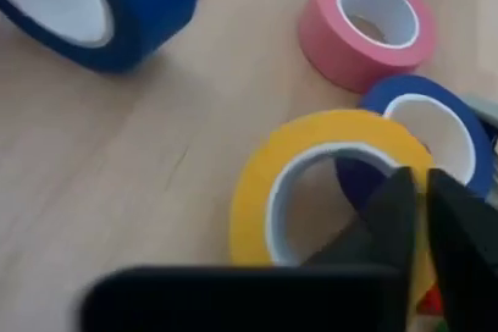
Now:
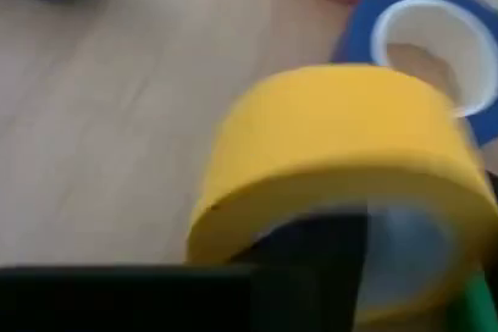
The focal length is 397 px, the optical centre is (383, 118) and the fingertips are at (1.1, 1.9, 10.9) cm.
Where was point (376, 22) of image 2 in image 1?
[385, 112]
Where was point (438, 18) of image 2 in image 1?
[428, 111]
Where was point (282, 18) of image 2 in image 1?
[300, 99]
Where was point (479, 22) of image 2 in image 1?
[457, 116]
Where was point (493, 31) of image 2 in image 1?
[469, 124]
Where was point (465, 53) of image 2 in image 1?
[446, 139]
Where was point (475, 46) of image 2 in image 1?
[456, 136]
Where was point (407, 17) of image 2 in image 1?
[406, 109]
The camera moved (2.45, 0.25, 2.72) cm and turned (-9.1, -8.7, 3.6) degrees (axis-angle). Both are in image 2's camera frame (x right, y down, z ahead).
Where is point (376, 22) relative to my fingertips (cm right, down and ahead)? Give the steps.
In image 1: (385, 112)
Lens distortion: small
With the camera's turn undone = (385, 112) rotated by (9.1, 8.7, -3.6) degrees = (444, 46)
Shift in x = 444 − 376 = 68 px
Pixels from centre = 444 − 383 = 61 px
Depth = (focal length × move right − pixels from centre × move ahead) ÷ shift = (397 × 2.45 − 61 × 2.72) ÷ 68 = (972.65 − 165.92) ÷ 68 = 806.73 ÷ 68 = 11.9 cm
Right of the camera = (x − centre x) × depth ÷ focal length = (376 − 383) × 11.9 ÷ 397 = -0.2 cm
Down from the camera = (y − centre y) × depth ÷ focal length = (22 − 118) × 11.9 ÷ 397 = -2.9 cm
From the fingertips = (right, down, depth) − fingertips = (-0.2, -2.9, 11.9) − (1.1, 1.9, 10.9) = (-1.3, -4.8, 1.0) cm
Between the fingers? no
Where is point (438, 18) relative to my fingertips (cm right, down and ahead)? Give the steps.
In image 1: (428, 111)
Lens distortion: small
With the camera's turn undone = (428, 111) rotated by (9.1, 8.7, -3.6) degrees = (489, 41)
Shift in x = 489 − 438 = 51 px
Pixels from centre = 489 − 383 = 106 px
Depth = (focal length × move right − pixels from centre × move ahead) ÷ shift = (397 × 2.45 − 106 × 2.72) ÷ 51 = (972.65 − 288.32) ÷ 51 = 684.33 ÷ 51 = 13.4 cm
Right of the camera = (x − centre x) × depth ÷ focal length = (438 − 383) × 13.4 ÷ 397 = 1.9 cm
Down from the camera = (y − centre y) × depth ÷ focal length = (18 − 118) × 13.4 ÷ 397 = -3.4 cm
From the fingertips = (right, down, depth) − fingertips = (1.9, -3.4, 13.4) − (1.1, 1.9, 10.9) = (0.8, -5.3, 2.5) cm
Between the fingers? no
